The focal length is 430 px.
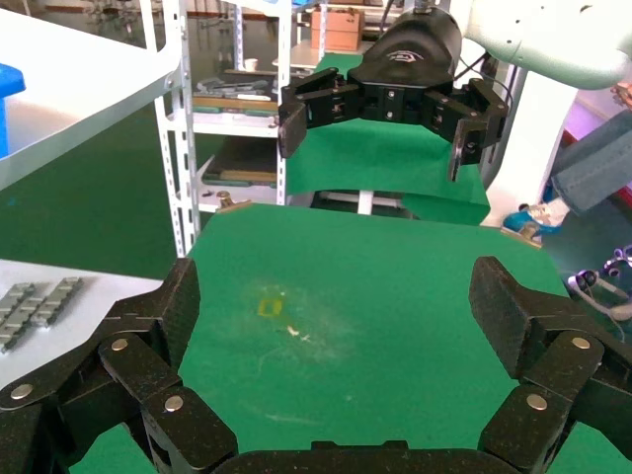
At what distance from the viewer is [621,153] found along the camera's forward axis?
1.802 meters

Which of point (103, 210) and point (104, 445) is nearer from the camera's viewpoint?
point (104, 445)

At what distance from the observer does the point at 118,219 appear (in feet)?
7.581

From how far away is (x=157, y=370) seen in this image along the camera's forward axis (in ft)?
0.316

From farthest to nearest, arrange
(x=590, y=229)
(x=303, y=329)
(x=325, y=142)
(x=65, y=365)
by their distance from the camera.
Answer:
1. (x=590, y=229)
2. (x=325, y=142)
3. (x=303, y=329)
4. (x=65, y=365)

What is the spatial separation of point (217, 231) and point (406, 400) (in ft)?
1.386

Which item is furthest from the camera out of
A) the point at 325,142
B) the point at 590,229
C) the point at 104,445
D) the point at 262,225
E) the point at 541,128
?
the point at 590,229

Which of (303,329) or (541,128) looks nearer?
(303,329)

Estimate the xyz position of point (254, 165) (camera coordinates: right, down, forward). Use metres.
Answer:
(-0.296, -0.342, 2.052)

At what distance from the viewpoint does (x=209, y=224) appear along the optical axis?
758 millimetres

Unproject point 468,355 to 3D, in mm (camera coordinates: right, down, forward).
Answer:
(195, 153, 554)

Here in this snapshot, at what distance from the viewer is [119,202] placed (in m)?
2.466

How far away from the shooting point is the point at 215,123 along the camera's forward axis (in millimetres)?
1634

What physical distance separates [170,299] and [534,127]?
2205 millimetres

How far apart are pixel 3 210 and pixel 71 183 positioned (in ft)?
1.357

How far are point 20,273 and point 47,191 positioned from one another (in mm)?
2048

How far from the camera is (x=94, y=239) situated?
2152mm

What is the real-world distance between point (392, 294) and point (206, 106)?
136.8 cm

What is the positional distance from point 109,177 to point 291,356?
102.27 inches

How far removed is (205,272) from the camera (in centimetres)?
65.0

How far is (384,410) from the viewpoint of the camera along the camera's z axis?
0.476 m

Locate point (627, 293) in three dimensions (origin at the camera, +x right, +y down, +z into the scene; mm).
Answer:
(1575, 288, 2199)

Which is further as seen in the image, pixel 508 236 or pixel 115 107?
pixel 508 236
